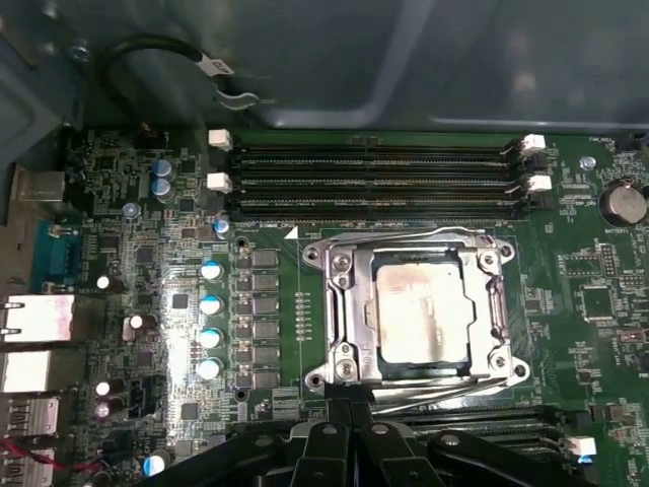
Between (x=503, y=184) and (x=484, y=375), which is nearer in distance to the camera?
(x=484, y=375)

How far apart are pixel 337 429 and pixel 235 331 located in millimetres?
80

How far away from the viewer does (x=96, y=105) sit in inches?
6.77

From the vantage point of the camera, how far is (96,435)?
164mm

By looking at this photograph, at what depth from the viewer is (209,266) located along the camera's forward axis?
0.175 meters

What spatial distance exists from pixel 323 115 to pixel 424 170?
2.23 inches

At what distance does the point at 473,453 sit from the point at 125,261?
6.18 inches

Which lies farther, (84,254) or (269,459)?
(84,254)

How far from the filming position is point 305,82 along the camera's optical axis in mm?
172

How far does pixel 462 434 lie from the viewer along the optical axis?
0.111 metres

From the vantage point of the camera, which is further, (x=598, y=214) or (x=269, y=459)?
(x=598, y=214)

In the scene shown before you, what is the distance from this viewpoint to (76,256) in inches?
6.97

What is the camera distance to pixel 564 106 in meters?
0.191

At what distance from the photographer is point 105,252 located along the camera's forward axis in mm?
180

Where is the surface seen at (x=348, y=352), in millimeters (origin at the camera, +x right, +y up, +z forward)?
(11, -46, 178)

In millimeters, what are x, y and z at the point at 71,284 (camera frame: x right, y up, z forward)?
(-110, -15, 174)

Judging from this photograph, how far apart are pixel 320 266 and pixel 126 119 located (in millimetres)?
113
